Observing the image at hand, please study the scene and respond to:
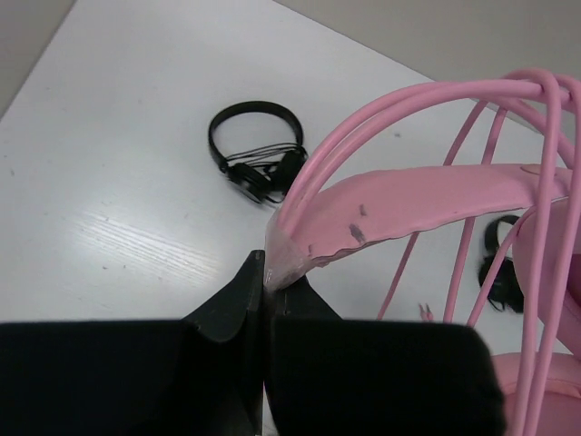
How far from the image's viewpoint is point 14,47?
482 mm

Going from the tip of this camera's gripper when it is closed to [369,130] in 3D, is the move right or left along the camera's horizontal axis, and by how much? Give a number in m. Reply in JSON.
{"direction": "right", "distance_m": 0.032}

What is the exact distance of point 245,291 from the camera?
0.331 feet

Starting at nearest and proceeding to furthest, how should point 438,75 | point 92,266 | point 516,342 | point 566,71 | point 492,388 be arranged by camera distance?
point 492,388 → point 92,266 → point 566,71 → point 516,342 → point 438,75

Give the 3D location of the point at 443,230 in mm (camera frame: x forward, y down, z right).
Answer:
(633, 16, 272)

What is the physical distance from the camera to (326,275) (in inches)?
22.38

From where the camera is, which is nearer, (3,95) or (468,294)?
(3,95)

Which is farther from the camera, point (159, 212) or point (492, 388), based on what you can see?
point (159, 212)

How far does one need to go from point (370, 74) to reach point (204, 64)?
11.80 inches

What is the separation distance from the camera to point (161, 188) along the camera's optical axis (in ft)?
1.75

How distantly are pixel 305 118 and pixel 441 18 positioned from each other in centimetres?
26.3

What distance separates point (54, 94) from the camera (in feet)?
1.72

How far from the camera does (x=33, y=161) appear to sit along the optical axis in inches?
19.66

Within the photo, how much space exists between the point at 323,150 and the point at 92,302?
0.48 metres

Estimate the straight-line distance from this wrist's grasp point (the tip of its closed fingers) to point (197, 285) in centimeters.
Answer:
40.1

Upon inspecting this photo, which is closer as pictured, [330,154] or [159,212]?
[330,154]

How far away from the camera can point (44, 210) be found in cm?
49.2

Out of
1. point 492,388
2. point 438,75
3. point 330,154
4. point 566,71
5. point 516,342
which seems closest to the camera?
point 492,388

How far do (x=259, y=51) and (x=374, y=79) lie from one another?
0.22 metres

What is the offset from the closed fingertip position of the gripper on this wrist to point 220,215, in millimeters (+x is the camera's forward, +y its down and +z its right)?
(398, -25, -102)

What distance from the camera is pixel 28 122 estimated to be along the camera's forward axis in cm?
50.8

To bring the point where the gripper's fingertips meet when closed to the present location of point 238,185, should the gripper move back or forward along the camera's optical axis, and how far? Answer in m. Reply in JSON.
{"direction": "forward", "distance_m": 0.364}

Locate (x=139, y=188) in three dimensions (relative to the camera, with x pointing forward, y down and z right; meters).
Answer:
(0.527, -0.049, -0.224)

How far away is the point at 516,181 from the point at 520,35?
57.3 centimetres

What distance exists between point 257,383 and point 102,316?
47.3cm

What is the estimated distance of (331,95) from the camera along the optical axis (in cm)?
63.1

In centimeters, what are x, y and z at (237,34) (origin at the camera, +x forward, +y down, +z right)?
(61.0, -32.3, -9.2)
